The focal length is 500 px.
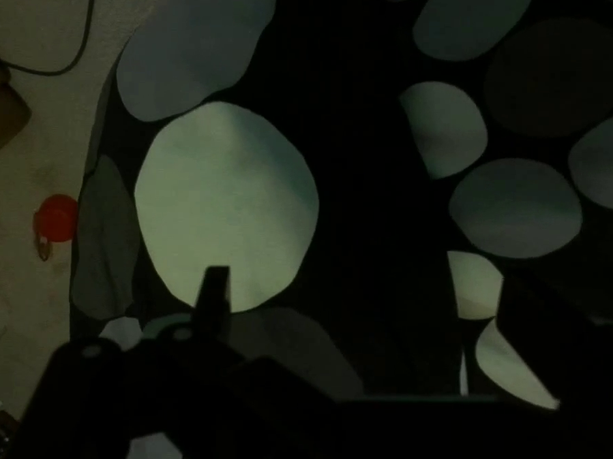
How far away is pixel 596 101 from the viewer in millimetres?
220

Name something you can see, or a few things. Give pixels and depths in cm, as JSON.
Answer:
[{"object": "blanket", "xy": [232, 195], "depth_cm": 26.5}]

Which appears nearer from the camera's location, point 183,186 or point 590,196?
point 590,196

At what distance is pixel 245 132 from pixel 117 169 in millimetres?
102

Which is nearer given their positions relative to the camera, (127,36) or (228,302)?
(228,302)

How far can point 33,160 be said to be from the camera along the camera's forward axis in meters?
1.19

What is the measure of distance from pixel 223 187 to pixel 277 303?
0.224 feet

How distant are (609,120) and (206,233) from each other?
195 mm

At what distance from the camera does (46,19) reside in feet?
3.36

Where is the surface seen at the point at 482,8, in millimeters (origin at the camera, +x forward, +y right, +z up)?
(238, 80, 102)

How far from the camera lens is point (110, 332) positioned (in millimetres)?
340

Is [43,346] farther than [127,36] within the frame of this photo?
Yes

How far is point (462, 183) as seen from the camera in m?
0.26

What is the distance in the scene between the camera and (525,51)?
22.9 centimetres

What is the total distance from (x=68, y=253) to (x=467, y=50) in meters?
1.30

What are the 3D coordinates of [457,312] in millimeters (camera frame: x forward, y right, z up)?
(259, 75, -42)

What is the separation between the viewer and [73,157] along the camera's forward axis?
1.17 meters

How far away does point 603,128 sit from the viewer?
222 millimetres
